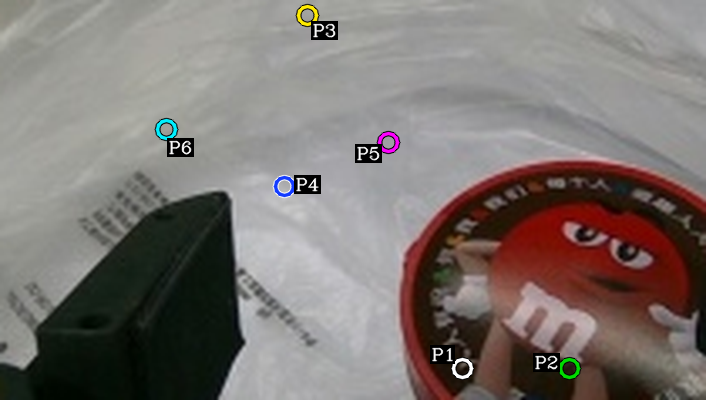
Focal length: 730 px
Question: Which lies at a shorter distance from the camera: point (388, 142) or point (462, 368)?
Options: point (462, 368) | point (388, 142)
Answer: point (462, 368)

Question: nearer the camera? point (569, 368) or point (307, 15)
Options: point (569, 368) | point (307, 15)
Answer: point (569, 368)

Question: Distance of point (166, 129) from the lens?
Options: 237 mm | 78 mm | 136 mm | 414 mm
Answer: 237 mm

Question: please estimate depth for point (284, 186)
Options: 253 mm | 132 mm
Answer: 253 mm

